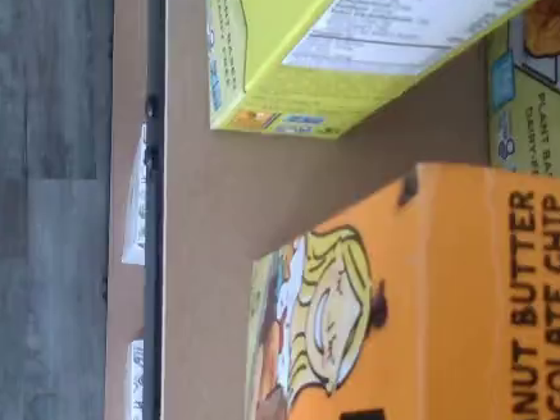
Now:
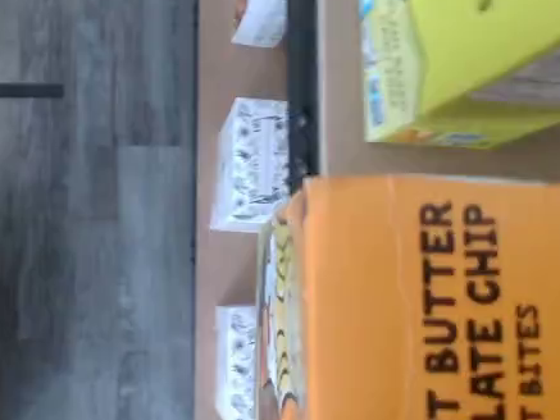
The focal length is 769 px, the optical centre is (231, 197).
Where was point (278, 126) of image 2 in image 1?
hidden
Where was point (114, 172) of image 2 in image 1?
[24, 206]
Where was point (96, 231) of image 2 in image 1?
[4, 267]
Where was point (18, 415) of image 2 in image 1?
out of view
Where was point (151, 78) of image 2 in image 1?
[65, 111]
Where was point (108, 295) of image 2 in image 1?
[15, 335]
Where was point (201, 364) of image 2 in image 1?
[111, 405]
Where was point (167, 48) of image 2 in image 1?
[82, 80]
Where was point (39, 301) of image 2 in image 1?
out of view
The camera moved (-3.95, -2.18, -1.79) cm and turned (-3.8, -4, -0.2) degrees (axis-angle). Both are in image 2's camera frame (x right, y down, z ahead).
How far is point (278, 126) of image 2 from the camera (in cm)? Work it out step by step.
Same point in image 1: hidden, so can't triangulate
Estimated depth: about 76.8 cm
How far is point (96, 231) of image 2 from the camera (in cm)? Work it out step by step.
Same point in image 1: (4, 267)
Lens distortion: small
With the camera's turn undone = (4, 267) rotated by (3.8, 4, 0.2) degrees = (62, 214)
Shift in x = 62 - 96 = -34 px
Pixels from centre = 62 - 231 = -169 px
Depth = (focal length * move right - pixels from centre * move ahead) / shift = (769 * (-3.95) - (-169) * (-1.79)) / (-34) = (-3037.55 - 302.51) / (-34) = -3340.06 / (-34) = 98.2 cm
